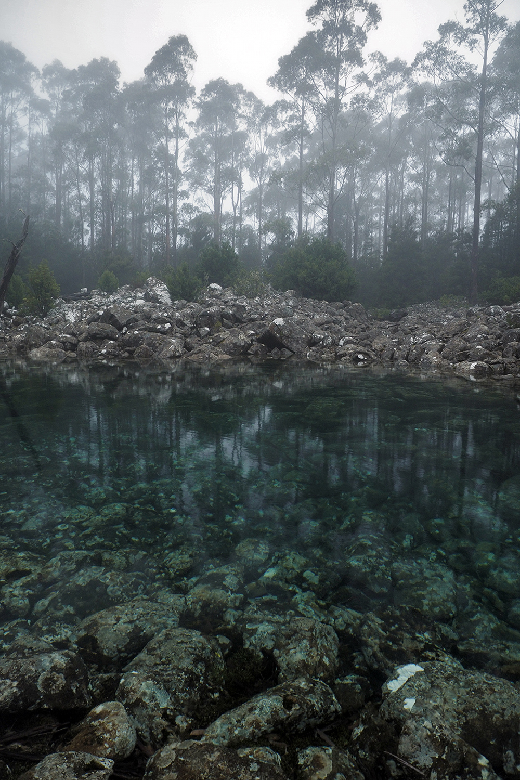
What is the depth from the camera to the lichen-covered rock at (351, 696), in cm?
164.6
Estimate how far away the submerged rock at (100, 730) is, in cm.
129.8
